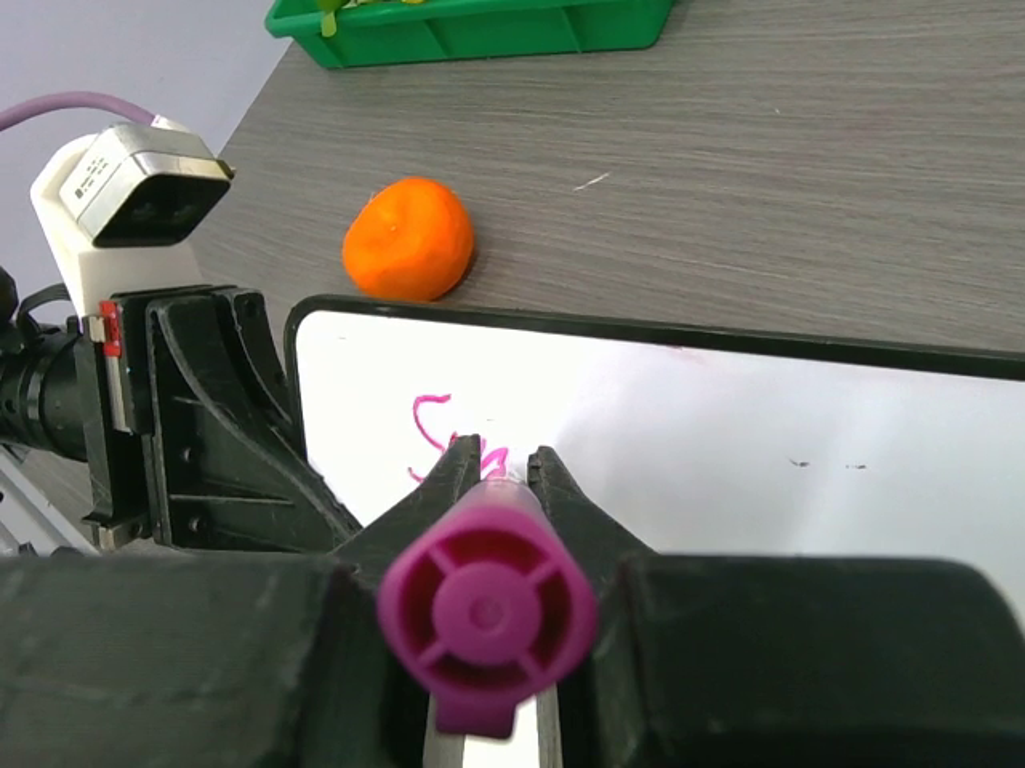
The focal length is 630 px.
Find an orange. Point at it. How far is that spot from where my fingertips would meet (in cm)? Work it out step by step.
Where the fingertips would meet: at (503, 459), depth ≈ 14.9 cm
Orange: at (407, 248), depth ≈ 36.7 cm
Forward = object depth − fingertip depth = 36.7 − 14.9 = 21.8 cm
Right of the fingertips ≈ -6.0 cm
Down from the fingertips ≈ -9.7 cm
Straight-line distance = √(forward² + right² + down²) = √(21.8² + (-6.0)² + (-9.7)²) = 24.6 cm
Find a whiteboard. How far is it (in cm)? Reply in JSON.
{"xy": [713, 452], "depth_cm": 16.8}
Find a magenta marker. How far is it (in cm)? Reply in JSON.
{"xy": [486, 604], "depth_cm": 5.3}
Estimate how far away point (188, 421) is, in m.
0.240
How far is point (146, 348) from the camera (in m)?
0.230
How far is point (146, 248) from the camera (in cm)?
24.2
